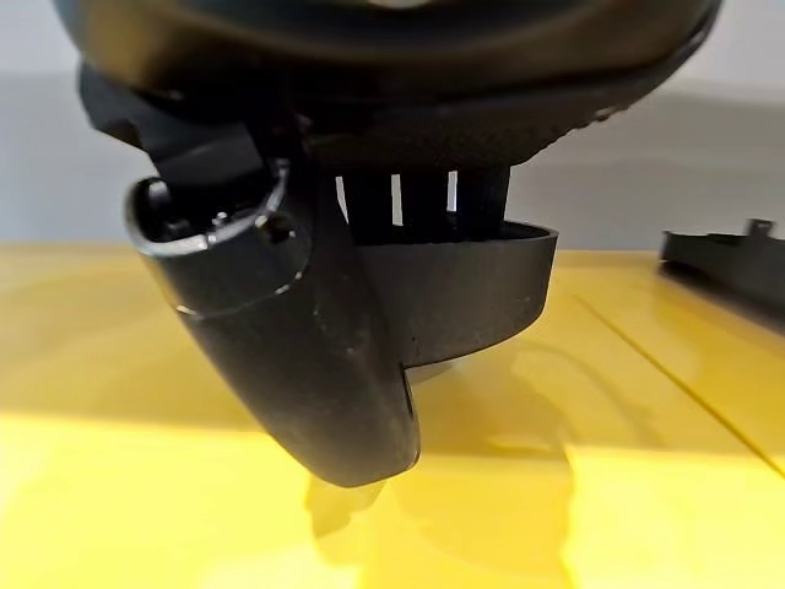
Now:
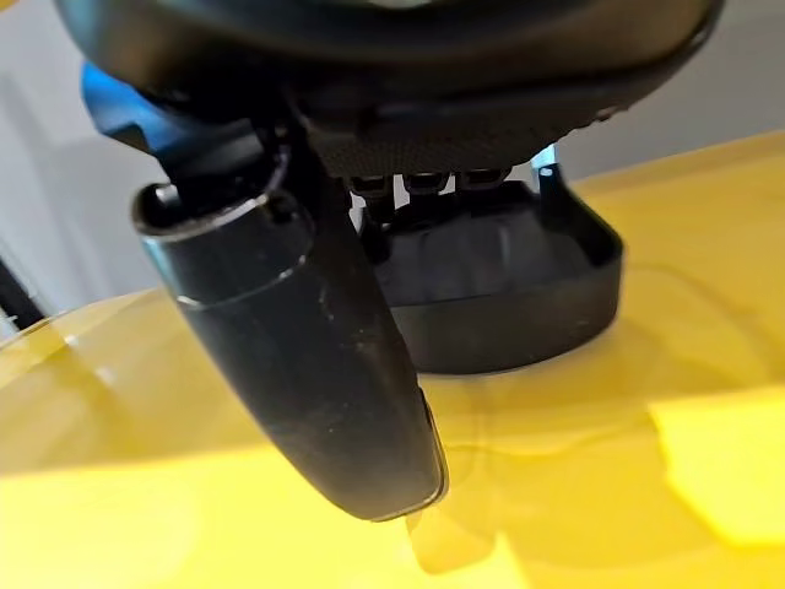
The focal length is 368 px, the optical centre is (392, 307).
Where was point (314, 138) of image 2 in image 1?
on the gripper
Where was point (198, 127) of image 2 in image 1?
on the gripper
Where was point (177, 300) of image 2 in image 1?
on the gripper
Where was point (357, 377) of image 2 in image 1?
on the gripper
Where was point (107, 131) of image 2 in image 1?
on the gripper
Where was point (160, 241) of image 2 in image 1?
on the gripper
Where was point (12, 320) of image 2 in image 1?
out of view
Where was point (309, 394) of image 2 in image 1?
on the gripper
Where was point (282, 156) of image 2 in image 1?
on the gripper
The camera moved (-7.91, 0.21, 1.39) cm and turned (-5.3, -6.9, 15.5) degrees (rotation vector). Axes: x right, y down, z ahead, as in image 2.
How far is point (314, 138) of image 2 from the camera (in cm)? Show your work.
Same point in image 1: it moves with the camera, so can't triangulate
Depth ≈ 5.8 cm
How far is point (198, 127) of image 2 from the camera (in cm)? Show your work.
Same point in image 1: it moves with the camera, so can't triangulate
Depth ≈ 5.1 cm
